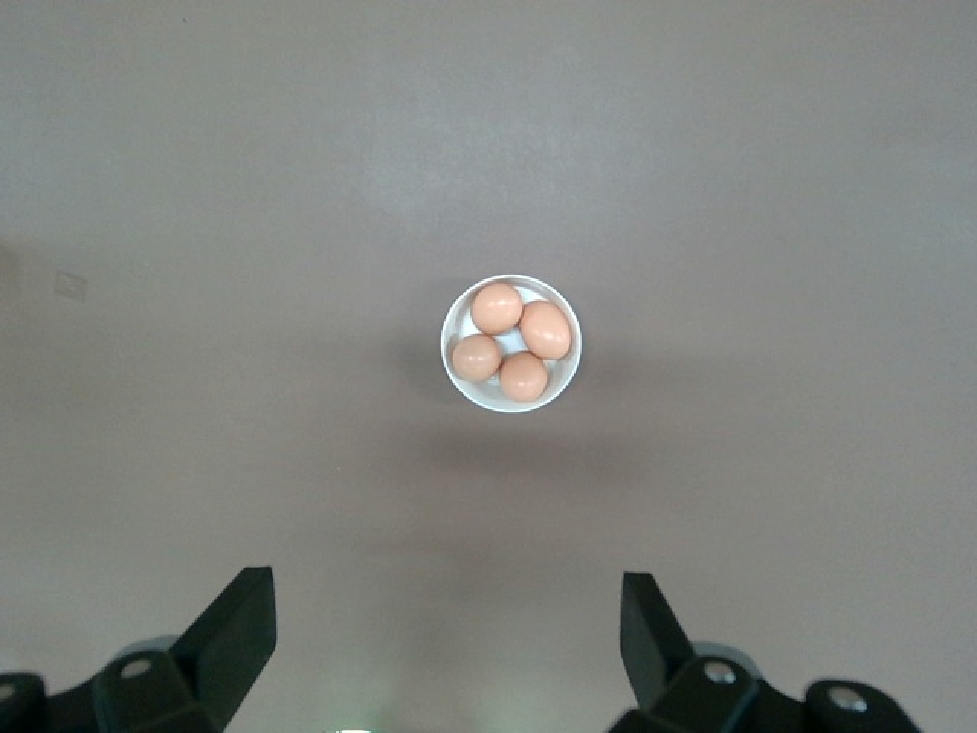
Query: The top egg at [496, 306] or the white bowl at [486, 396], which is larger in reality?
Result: white bowl
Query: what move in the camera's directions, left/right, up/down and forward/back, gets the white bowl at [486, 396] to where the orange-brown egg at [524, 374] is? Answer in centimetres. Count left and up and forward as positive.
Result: [-3.3, 1.9, -1.3]
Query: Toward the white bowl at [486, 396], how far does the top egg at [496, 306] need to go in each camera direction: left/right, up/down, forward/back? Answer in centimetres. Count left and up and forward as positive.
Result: [0.9, -7.7, 2.5]
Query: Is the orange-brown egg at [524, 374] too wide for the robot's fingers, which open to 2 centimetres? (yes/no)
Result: yes
